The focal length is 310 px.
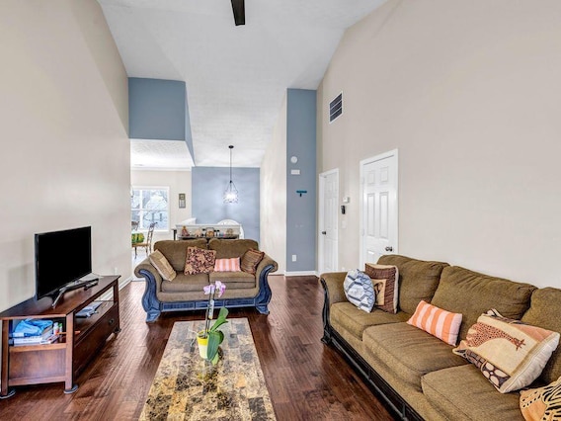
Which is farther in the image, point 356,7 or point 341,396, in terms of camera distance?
point 356,7

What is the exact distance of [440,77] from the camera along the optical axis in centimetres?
292

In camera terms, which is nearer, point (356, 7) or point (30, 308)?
point (30, 308)

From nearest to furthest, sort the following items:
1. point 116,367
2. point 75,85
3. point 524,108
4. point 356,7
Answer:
point 524,108 < point 116,367 < point 75,85 < point 356,7

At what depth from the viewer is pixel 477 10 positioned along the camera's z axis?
8.20 ft

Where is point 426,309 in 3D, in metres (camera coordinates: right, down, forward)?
(1.13, 0.77, 2.44)

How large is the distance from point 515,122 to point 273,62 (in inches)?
166

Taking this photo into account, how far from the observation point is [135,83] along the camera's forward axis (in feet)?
18.1

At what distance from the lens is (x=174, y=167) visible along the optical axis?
33.4ft

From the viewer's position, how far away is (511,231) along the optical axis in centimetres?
225

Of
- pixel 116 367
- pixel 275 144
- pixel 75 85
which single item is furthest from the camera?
pixel 275 144

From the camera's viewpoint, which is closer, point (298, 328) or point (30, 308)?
point (30, 308)

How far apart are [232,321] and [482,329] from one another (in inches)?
75.3

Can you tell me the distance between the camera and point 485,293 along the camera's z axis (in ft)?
7.06

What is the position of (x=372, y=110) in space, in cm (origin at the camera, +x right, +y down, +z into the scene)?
(122, -132, 413)

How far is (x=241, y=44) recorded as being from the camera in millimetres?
5039

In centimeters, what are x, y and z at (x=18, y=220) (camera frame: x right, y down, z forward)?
(-215, 8, 252)

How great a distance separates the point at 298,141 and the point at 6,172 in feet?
15.6

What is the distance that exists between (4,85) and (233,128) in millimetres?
5384

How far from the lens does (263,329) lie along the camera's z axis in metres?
3.56

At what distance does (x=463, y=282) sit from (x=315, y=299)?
2583 mm

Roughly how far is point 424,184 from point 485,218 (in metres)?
0.79

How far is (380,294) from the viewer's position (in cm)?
289
